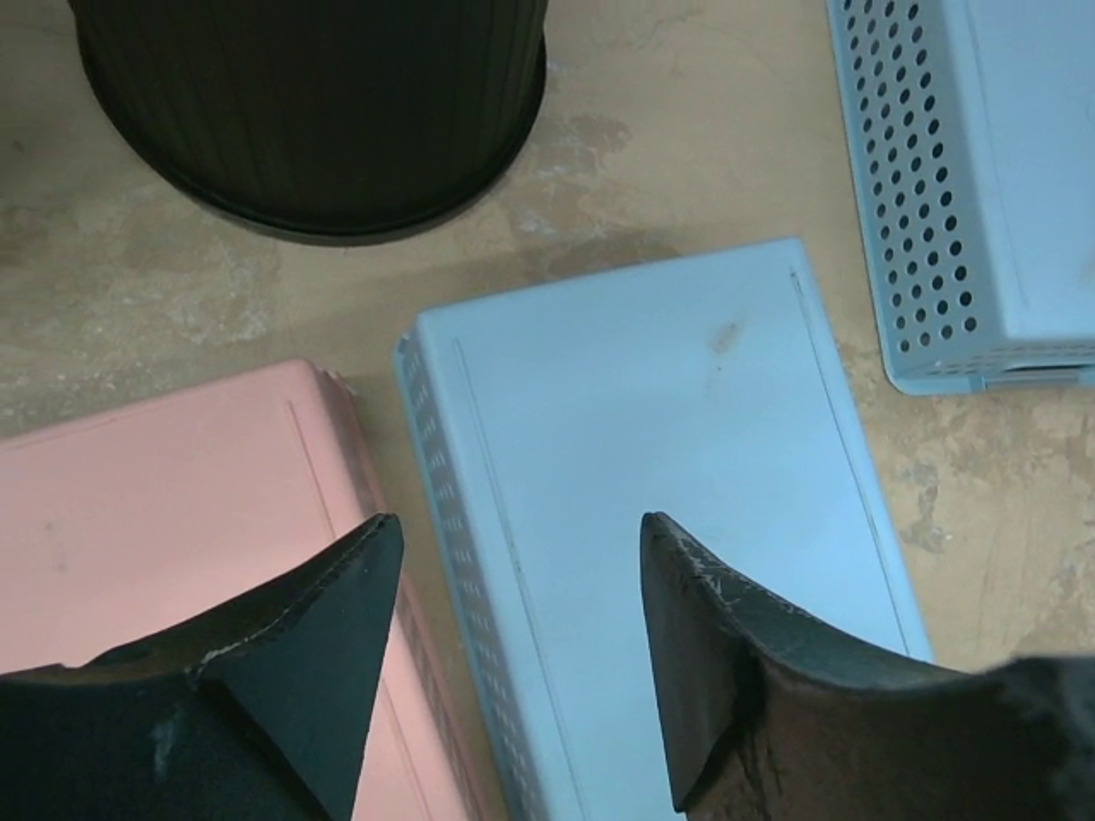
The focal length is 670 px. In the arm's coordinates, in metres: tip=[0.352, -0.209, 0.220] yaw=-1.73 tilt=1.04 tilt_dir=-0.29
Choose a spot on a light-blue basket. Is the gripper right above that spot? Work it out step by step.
Light-blue basket: pixel (967, 94)
Going straight down, the gripper lands at: (456, 538)
Error right in the image ≈ 0.268 m
Error up in the image ≈ 0.240 m
Image right, in the arm's axes = (cos(yaw), sin(yaw)) = (cos(-1.73), sin(-1.73)) = (-0.159, -0.987)
Image up, in the arm's axes = (-sin(yaw), cos(yaw)) = (0.987, -0.159)
Move = error right · image right + error up · image up = 0.268 · (-0.159, -0.987) + 0.240 · (0.987, -0.159) = (0.194, -0.303) m
Target = tip + move = (0.352, -0.209) + (0.194, -0.303) = (0.546, -0.512) m
Length of the move = √(0.194² + (-0.303)²) = 0.360 m
Lined up (within 0.02 m)? 0.360 ≥ 0.02, so no
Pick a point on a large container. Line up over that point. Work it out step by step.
Large container: pixel (325, 120)
Going straight down, the gripper lands at: (456, 538)
Error right in the image ≈ -0.060 m
Error up in the image ≈ 0.161 m
Image right, in the arm's axes = (cos(yaw), sin(yaw)) = (cos(-1.73), sin(-1.73)) = (-0.159, -0.987)
Image up, in the arm's axes = (-sin(yaw), cos(yaw)) = (0.987, -0.159)
Move = error right · image right + error up · image up = -0.060 · (-0.159, -0.987) + 0.161 · (0.987, -0.159) = (0.168, 0.034) m
Target = tip + move = (0.352, -0.209) + (0.168, 0.034) = (0.520, -0.175) m
Length of the move = √(0.168² + 0.034²) = 0.171 m
Lined up to begin with (within 0.02 m)? 0.171 ≥ 0.02, so no
